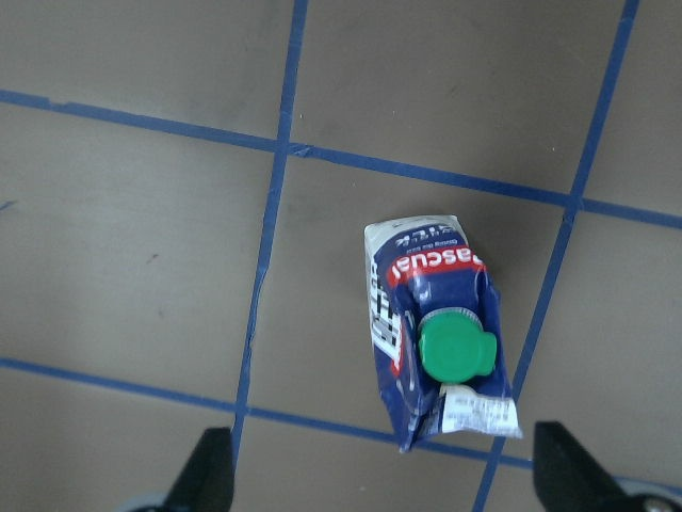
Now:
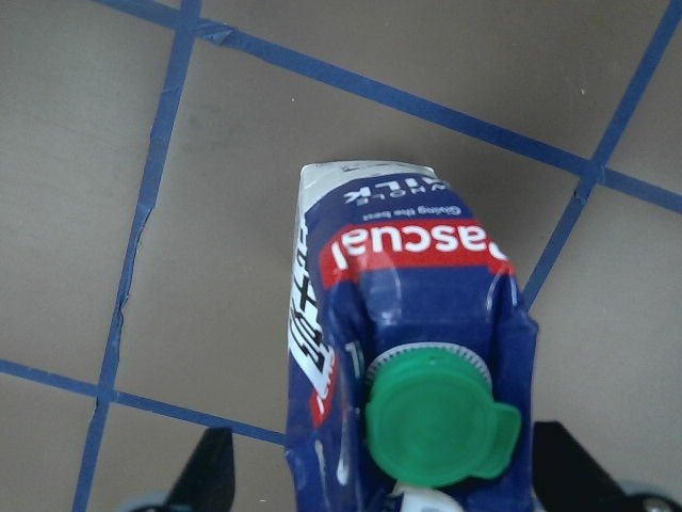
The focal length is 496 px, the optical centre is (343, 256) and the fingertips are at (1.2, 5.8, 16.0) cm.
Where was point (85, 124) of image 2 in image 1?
[221, 219]
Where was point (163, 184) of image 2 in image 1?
[273, 251]
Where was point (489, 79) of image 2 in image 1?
[485, 151]
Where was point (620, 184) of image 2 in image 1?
[596, 208]
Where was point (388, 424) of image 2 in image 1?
[431, 349]
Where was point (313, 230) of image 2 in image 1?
[381, 263]
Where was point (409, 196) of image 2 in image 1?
[430, 237]
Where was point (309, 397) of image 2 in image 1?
[389, 365]
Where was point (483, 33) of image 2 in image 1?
[475, 123]
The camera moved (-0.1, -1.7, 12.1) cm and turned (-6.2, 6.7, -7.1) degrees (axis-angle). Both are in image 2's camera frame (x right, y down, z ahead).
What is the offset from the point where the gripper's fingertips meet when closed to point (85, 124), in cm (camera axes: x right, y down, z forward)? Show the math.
Same point in image 1: (221, 219)
Lens distortion: small
Corrected for the turn = (221, 219) rotated by (6.2, -6.7, 7.1) degrees = (164, 143)
Parallax in x = 164 - 85 = 79 px
Pixels from centre = 164 - 343 = -179 px
Depth = (focal length * move right - pixels from centre * move ahead) / parallax = (496 * (-0.1) - (-179) * 12.1) / 79 = (-49.6 - (-2165.9)) / 79 = 2116.3 / 79 = 26.8 cm
Right of the camera = (x - centre x) * depth / focal length = (85 - 343) * 26.8 / 496 = -13.9 cm
Down from the camera = (y - centre y) * depth / focal length = (124 - 256) * 26.8 / 496 = -7.1 cm
Offset = (right, down, depth) - fingertips = (-13.9, -7.1, 26.8) - (1.2, 5.8, 16.0) = (-15.1, -12.9, 10.8) cm
Between the fingers? no
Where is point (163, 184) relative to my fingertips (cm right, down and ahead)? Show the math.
Same point in image 1: (273, 251)
Lens distortion: small
Corrected for the turn = (273, 251) rotated by (6.2, -6.7, 7.1) degrees = (216, 184)
Parallax in x = 216 - 163 = 53 px
Pixels from centre = 216 - 343 = -127 px
Depth = (focal length * move right - pixels from centre * move ahead) / parallax = (496 * (-0.1) - (-127) * 12.1) / 53 = (-49.6 - (-1536.7)) / 53 = 1487.1 / 53 = 28.1 cm
Right of the camera = (x - centre x) * depth / focal length = (163 - 343) * 28.1 / 496 = -10.2 cm
Down from the camera = (y - centre y) * depth / focal length = (184 - 256) * 28.1 / 496 = -4.1 cm
Offset = (right, down, depth) - fingertips = (-10.2, -4.1, 28.1) - (1.2, 5.8, 16.0) = (-11.4, -9.9, 12.1) cm
Between the fingers? no
